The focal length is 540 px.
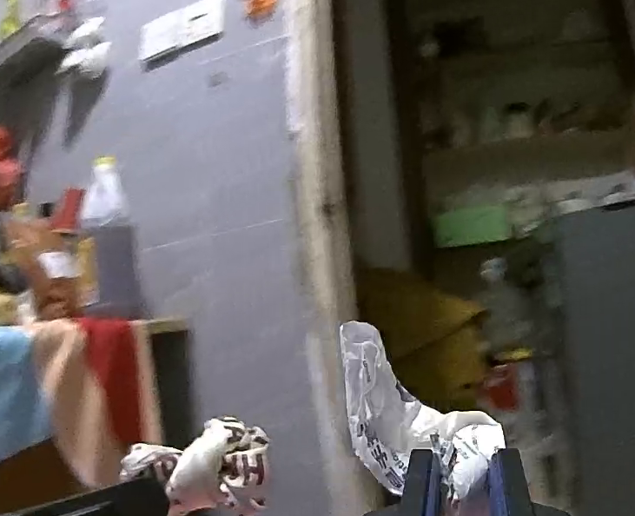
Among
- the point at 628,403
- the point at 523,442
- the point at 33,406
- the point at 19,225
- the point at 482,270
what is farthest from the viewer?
the point at 482,270

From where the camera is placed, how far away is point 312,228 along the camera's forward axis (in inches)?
30.32

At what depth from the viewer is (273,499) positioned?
77.0 centimetres

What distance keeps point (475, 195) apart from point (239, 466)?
186.5cm

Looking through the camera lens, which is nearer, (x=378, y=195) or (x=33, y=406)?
(x=33, y=406)

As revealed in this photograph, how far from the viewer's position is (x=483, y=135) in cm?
191.6

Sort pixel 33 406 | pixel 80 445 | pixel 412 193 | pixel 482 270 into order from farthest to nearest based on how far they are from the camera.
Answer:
1. pixel 412 193
2. pixel 482 270
3. pixel 80 445
4. pixel 33 406

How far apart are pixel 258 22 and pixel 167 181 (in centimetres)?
29.6

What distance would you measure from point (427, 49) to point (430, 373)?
4.196ft

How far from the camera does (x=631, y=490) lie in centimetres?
86.3

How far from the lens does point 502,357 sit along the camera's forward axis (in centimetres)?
163.5

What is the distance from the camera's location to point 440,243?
1.814m

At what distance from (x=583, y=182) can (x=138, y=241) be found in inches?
61.75

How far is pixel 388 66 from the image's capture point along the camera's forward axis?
201.0cm

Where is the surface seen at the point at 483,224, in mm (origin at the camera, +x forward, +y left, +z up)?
(1761, -560, 120)

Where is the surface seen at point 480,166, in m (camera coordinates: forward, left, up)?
(1.910, -0.594, 0.351)

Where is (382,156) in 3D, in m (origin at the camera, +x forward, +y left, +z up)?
(1.990, -0.235, 0.383)

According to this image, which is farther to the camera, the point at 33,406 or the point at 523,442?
the point at 523,442

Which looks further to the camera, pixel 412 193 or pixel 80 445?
pixel 412 193

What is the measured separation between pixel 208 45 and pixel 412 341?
109.1 cm

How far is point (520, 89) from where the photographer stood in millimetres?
1883

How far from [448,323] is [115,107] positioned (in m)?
1.130

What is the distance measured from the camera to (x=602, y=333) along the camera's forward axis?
90.8 centimetres
